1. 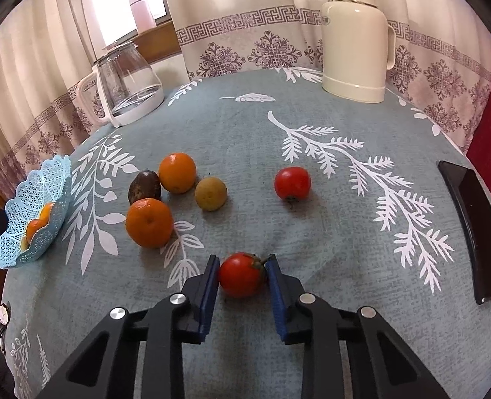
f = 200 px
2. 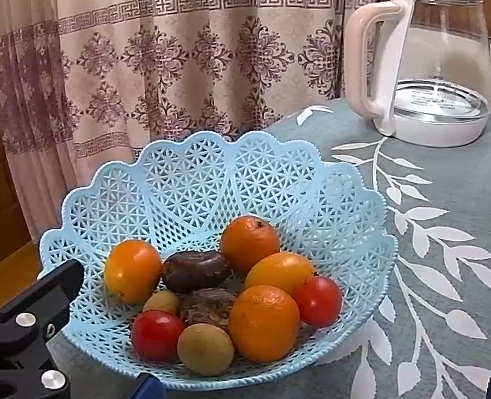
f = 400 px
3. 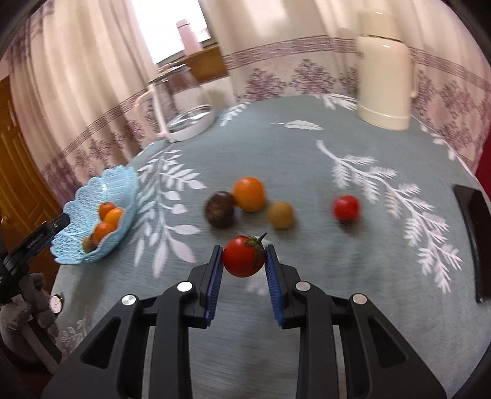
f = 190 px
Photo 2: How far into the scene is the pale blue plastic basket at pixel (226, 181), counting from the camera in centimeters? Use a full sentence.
The pale blue plastic basket at pixel (226, 181) sits about 32.3 centimetres away.
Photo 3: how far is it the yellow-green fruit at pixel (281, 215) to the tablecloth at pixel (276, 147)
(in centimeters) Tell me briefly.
Just about 15.4 centimetres.
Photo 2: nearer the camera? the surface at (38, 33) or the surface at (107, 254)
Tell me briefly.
Looks like the surface at (107, 254).
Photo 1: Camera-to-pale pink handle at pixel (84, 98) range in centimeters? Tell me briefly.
Estimated at 47.9 centimetres.
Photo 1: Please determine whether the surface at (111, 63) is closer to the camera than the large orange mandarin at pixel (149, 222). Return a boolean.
false
